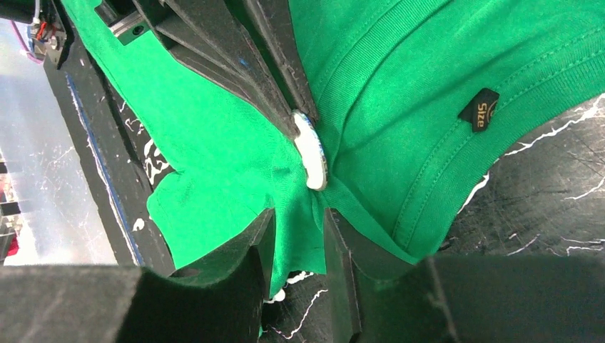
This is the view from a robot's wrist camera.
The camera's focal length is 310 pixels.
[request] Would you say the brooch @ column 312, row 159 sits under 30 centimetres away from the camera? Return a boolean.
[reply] True
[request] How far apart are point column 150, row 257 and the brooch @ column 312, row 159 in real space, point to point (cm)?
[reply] 29.4 centimetres.
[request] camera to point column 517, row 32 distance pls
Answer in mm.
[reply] 130 millimetres.
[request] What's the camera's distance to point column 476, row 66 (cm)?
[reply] 13.9 centimetres.
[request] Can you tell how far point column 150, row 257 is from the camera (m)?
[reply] 0.356 metres.
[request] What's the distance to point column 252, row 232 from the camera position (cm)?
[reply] 11.0 centimetres.
